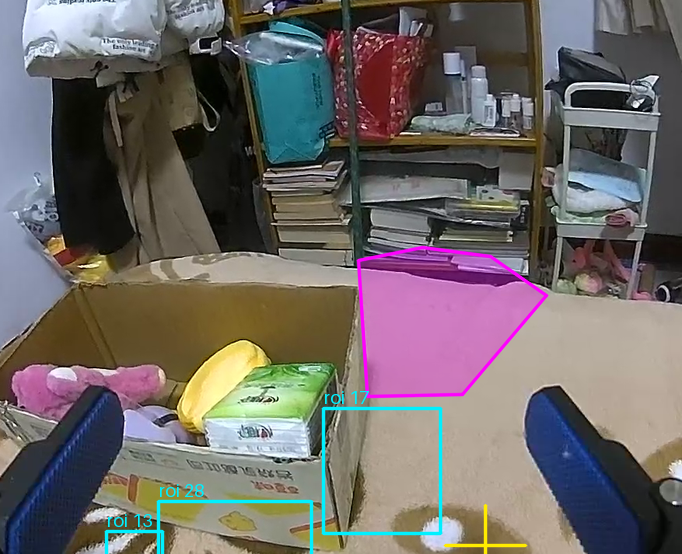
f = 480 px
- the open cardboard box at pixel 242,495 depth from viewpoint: 240 millimetres.
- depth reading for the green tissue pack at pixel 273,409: 219 millimetres.
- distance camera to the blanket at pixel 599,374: 371 millimetres.
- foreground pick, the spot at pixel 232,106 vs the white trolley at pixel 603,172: The white trolley at pixel 603,172.
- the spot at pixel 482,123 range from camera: 1030 millimetres.
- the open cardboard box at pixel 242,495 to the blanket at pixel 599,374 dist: 310 millimetres.
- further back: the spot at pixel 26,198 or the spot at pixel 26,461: The spot at pixel 26,198.
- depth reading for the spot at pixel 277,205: 1182 millimetres.
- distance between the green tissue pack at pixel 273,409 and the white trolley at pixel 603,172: 938 millimetres.
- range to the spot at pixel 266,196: 1191 millimetres.
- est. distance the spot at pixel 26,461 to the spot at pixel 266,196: 1153 millimetres.
